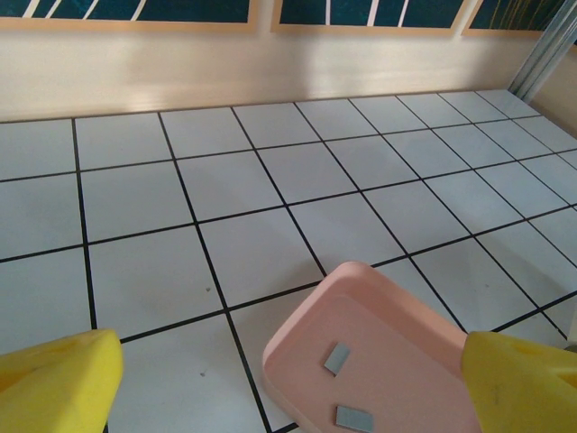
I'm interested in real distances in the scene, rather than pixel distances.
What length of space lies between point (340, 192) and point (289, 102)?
0.657 ft

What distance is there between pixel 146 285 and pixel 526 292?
38.1cm

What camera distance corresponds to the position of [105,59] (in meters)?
0.402

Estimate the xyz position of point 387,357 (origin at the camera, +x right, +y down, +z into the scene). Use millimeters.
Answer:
(84, 116, 296)

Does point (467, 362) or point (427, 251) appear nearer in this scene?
point (467, 362)

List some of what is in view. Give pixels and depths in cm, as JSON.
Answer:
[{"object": "staples", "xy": [337, 357], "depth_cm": 28.6}, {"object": "pink tray", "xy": [405, 302], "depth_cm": 29.7}]

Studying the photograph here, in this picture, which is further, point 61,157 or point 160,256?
point 61,157

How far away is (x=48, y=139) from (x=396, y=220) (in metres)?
0.406

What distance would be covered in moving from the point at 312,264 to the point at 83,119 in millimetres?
331

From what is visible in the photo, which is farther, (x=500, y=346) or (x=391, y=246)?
(x=391, y=246)

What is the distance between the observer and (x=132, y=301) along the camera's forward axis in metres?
0.292

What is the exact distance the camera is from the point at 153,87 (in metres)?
0.447

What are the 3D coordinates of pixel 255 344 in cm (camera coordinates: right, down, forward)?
(-2.5, 10.1, 28.6)

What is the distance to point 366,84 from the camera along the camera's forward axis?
1.928ft

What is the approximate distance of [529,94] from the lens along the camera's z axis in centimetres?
74.2

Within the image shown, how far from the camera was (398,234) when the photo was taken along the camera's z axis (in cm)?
39.7

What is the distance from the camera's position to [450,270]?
14.79 inches

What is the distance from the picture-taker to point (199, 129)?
0.460 m
